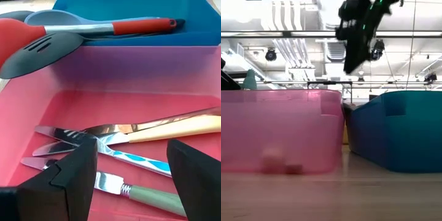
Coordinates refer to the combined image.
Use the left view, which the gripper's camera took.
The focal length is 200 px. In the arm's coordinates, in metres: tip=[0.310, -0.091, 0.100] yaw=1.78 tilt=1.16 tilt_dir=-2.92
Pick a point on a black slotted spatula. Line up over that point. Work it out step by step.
Black slotted spatula: pixel (41, 52)
Going straight down, the gripper lands at: (129, 213)
Gap right in the image ≈ -0.088 m
Gap up in the image ≈ 0.131 m
Image right, in the arm's axes = (cos(yaw), sin(yaw)) = (cos(1.78), sin(1.78)) = (-0.208, 0.978)
Image up, in the arm's axes = (-sin(yaw), cos(yaw)) = (-0.978, -0.208)
Move = gap right * image right + gap up * image up = -0.088 * (-0.208, 0.978) + 0.131 * (-0.978, -0.208) = (-0.110, -0.113) m
Goal = tip + move = (0.310, -0.091) + (-0.110, -0.113) = (0.200, -0.204) m
Length of the move = sqrt((-0.110)^2 + (-0.113)^2) = 0.158 m
Lined up already (within 0.02 m)? 0.158 >= 0.02, so no
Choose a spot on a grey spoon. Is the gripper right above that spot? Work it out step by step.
Grey spoon: pixel (55, 17)
Going straight down, the gripper lands at: (129, 213)
Gap right in the image ≈ -0.092 m
Gap up in the image ≈ 0.220 m
Image right, in the arm's axes = (cos(yaw), sin(yaw)) = (cos(1.78), sin(1.78)) = (-0.208, 0.978)
Image up, in the arm's axes = (-sin(yaw), cos(yaw)) = (-0.978, -0.208)
Move = gap right * image right + gap up * image up = -0.092 * (-0.208, 0.978) + 0.220 * (-0.978, -0.208) = (-0.196, -0.136) m
Goal = tip + move = (0.310, -0.091) + (-0.196, -0.136) = (0.114, -0.227) m
Length of the move = sqrt((-0.196)^2 + (-0.136)^2) = 0.239 m
Lined up (within 0.02 m)? 0.239 >= 0.02, so no
